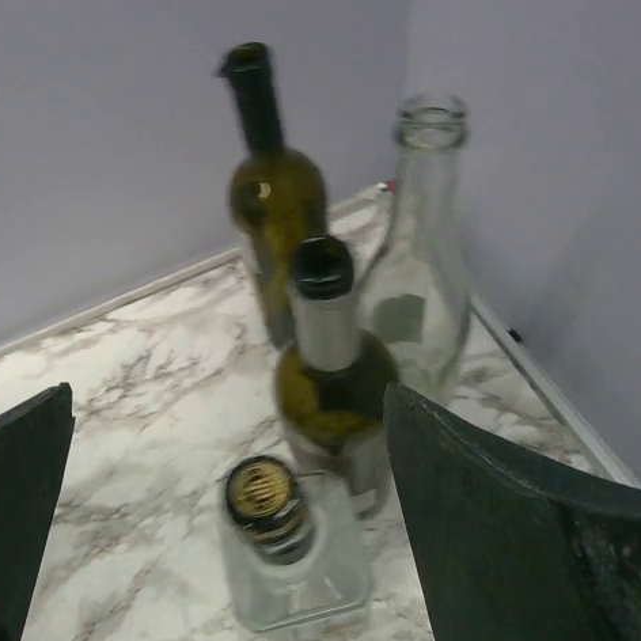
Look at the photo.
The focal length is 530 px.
- width (the black cap seen at (322, 265)) (cm): 2.5
- 3D distance between the bottle seen at (277, 197) and the black cap seen at (322, 265) (cm): 17.0
- depth of the black cap seen at (322, 265) (cm): 21.3
- the bottle seen at (277, 197) depth (from camera) (cm): 36.9
